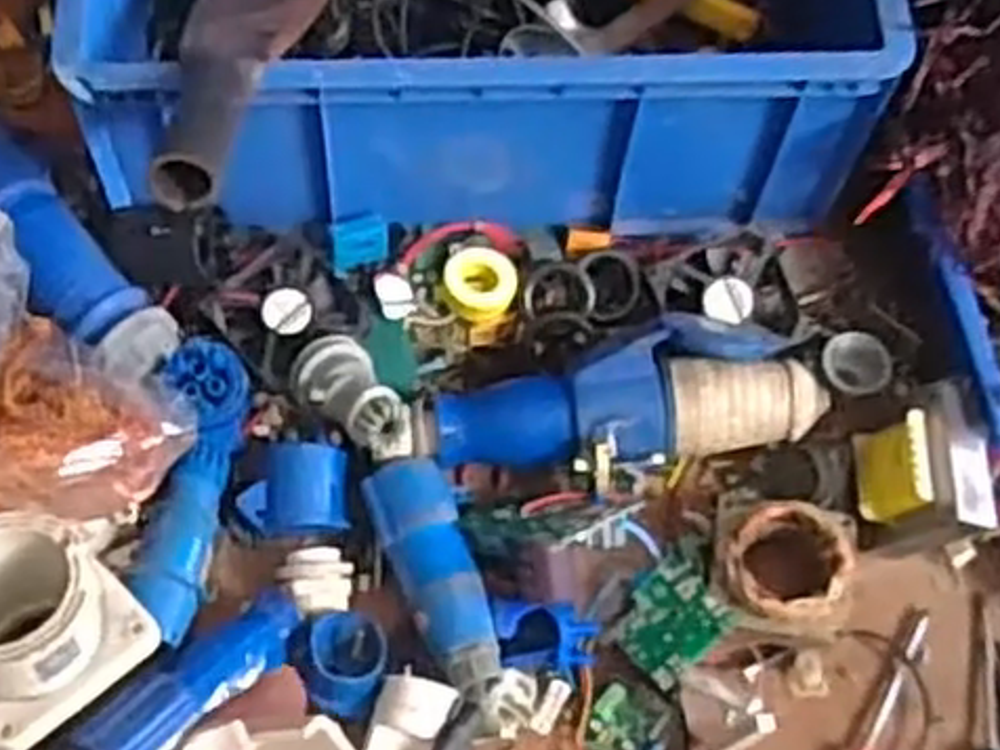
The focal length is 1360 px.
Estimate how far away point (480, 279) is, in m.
0.88
